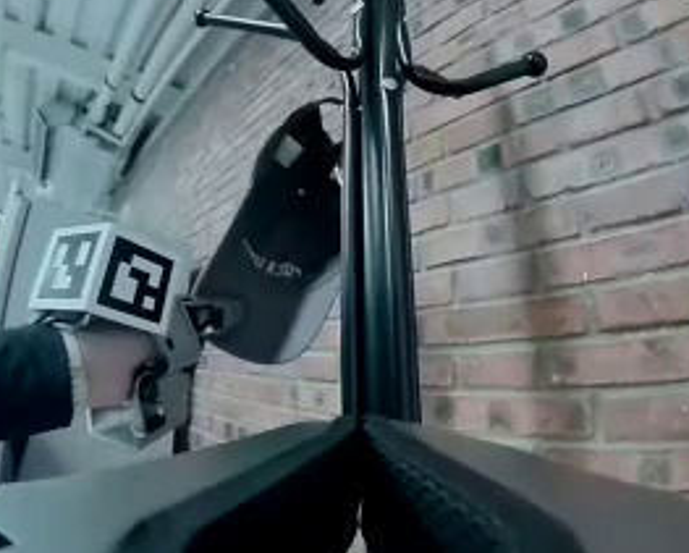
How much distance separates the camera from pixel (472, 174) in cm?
It's 55.5 cm away.
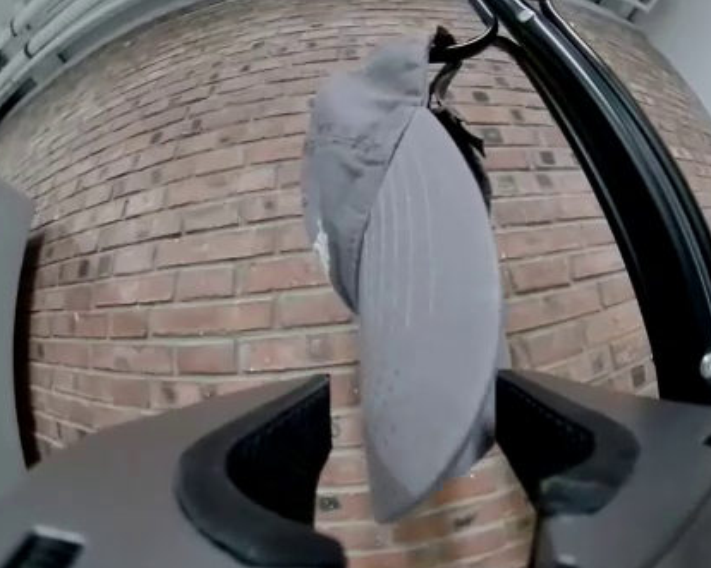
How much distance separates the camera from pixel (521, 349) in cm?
It's 33.4 cm away.
